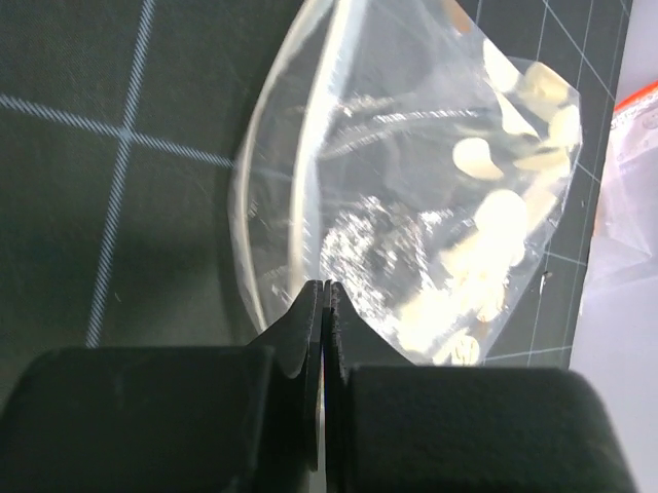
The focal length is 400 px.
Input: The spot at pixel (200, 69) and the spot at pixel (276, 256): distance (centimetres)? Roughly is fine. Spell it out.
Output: nine centimetres
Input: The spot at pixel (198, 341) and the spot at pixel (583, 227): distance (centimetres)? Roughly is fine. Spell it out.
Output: fifty centimetres
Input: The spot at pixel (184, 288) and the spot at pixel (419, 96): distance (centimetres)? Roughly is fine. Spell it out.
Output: eighteen centimetres
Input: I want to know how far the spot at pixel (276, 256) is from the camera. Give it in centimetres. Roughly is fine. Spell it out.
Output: twenty centimetres
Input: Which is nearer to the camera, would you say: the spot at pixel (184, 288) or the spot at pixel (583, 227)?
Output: the spot at pixel (184, 288)
